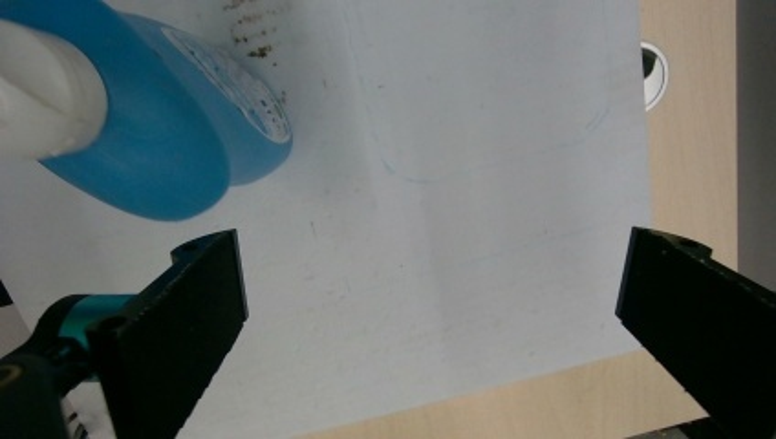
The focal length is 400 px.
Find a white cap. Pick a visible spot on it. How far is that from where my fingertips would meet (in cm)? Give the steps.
Where the fingertips would meet: at (418, 241), depth ≈ 11.2 cm
White cap: at (52, 86), depth ≈ 9.6 cm
Ahead = object depth - fingertip depth = 9.6 - 11.2 = -1.6 cm
Right of the fingertips ≈ -9.0 cm
Down from the fingertips ≈ -3.9 cm
Total distance = sqrt(ahead^2 + right^2 + down^2) = sqrt((-1.6)^2 + (-9.0)^2 + (-3.9)^2) = 9.9 cm
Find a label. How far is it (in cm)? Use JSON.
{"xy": [275, 127], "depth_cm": 24.0}
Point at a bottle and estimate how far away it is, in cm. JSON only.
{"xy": [136, 110], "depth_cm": 11.8}
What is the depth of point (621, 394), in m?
0.375
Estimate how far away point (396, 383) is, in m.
0.344
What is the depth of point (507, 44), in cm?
27.9
